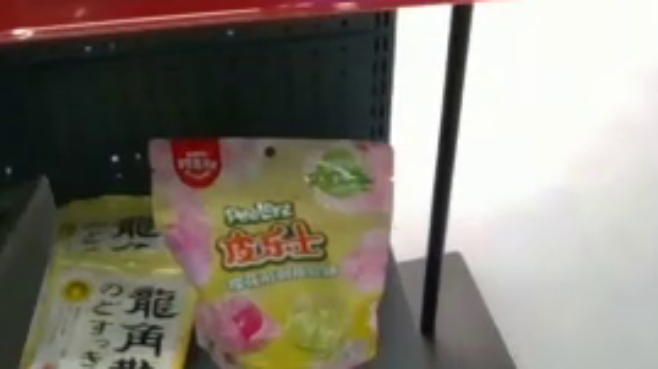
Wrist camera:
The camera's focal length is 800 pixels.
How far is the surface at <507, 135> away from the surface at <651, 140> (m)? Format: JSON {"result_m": 0.29}
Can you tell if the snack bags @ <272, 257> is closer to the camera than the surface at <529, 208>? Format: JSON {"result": true}
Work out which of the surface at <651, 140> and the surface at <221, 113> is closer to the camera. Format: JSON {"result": "surface at <221, 113>"}
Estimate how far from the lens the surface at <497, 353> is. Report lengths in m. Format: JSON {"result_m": 1.26}
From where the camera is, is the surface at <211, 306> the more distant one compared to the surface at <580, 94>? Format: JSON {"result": false}
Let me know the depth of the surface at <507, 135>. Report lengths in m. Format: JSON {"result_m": 1.64}
